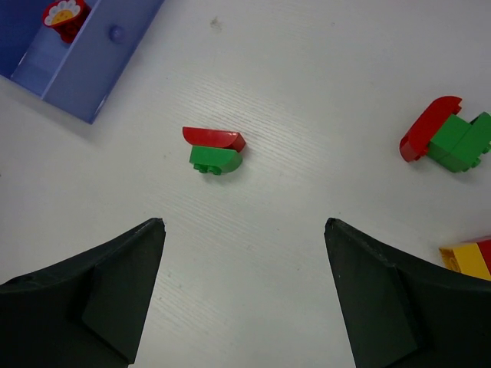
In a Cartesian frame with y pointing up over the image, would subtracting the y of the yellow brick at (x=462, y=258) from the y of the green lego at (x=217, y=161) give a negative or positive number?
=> positive
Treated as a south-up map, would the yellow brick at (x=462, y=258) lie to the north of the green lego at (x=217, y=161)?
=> yes
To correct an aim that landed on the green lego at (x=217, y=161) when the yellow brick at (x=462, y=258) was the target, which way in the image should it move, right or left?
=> right
